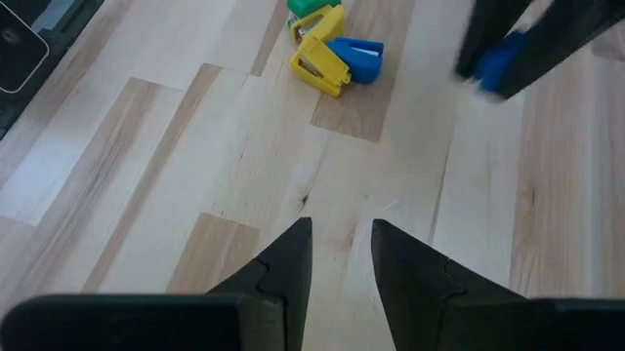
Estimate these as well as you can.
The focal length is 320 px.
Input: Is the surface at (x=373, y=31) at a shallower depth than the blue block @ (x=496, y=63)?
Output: no
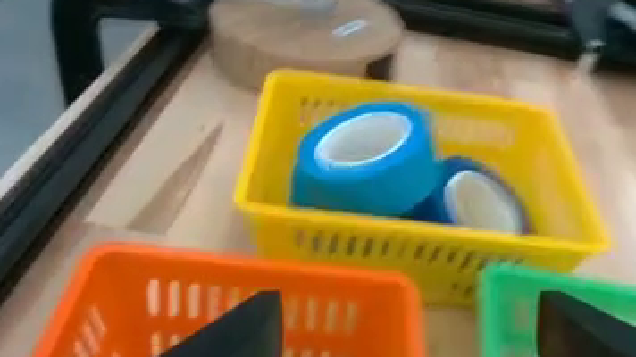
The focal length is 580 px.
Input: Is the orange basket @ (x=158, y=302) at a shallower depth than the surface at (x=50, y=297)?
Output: yes
